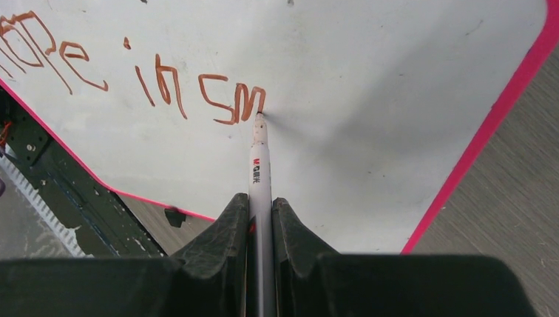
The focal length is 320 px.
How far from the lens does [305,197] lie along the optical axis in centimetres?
23.7

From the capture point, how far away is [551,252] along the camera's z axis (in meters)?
0.296

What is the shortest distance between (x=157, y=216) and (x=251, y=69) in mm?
314

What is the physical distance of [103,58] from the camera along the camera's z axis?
0.615 ft

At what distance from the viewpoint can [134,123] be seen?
9.38 inches

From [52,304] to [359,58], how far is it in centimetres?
12.7

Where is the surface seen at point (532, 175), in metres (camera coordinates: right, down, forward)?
(0.227, 0.015, 0.293)

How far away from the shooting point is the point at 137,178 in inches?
12.97

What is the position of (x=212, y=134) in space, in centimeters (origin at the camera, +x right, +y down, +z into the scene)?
(-4.5, -1.6, 21.5)

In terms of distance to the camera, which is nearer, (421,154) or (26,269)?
(26,269)

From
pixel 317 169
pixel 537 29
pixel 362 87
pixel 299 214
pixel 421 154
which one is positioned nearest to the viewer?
pixel 537 29

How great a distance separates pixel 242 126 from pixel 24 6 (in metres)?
0.139

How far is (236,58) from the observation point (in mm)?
152

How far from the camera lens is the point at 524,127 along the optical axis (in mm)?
290

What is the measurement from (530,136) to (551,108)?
0.090 ft

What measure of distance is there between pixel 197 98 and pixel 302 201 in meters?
0.110

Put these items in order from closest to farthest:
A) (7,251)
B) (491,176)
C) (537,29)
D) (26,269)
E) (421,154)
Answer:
(26,269) → (537,29) → (421,154) → (491,176) → (7,251)

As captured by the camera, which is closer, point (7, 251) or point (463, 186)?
point (463, 186)

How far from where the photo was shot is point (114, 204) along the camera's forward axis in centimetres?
42.6

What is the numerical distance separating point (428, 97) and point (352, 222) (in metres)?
0.130

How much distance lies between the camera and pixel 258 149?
0.155 metres

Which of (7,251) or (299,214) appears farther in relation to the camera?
(7,251)

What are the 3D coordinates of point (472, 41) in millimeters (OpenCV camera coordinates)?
(66, -40, 111)
